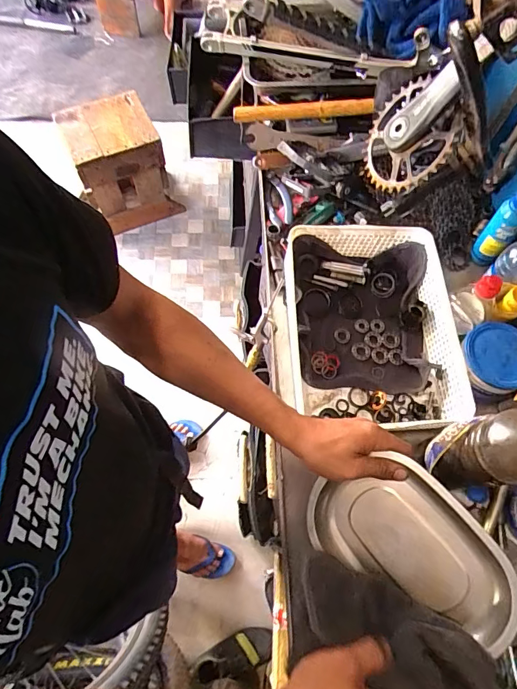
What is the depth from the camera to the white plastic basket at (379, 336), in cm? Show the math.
Edges: (379, 227), (379, 423)
Physical size across the line of sight ≈ 31.8 cm
Apparent size = 423 − 227 = 196 px
Focal length ≈ 420 px
Distance from the camera = focal length × physical size / apparent size = 420 × 31.8 / 196 = 68.1 cm
